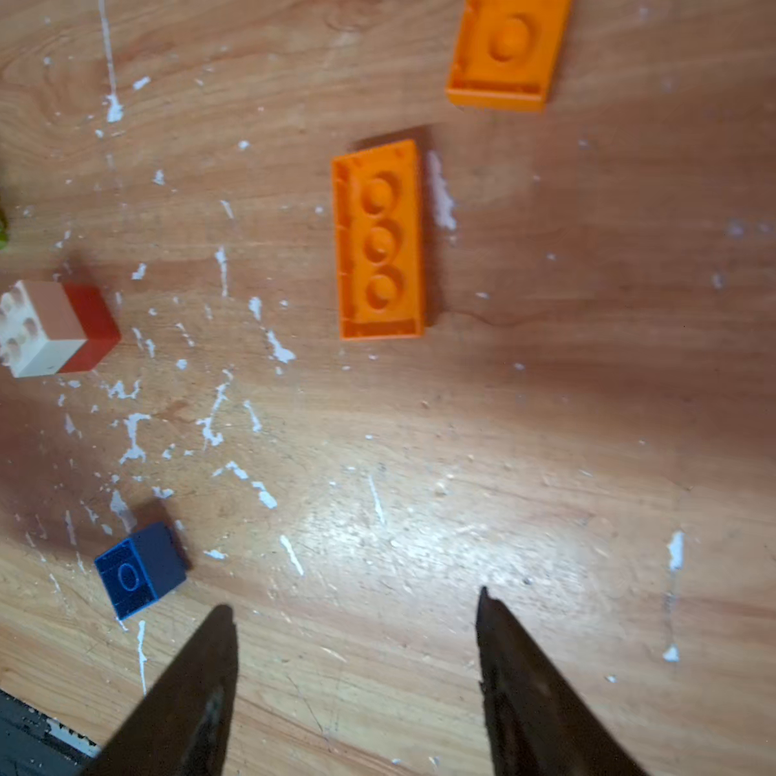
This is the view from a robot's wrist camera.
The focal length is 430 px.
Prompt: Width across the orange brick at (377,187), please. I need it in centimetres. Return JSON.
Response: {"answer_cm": 3.2}

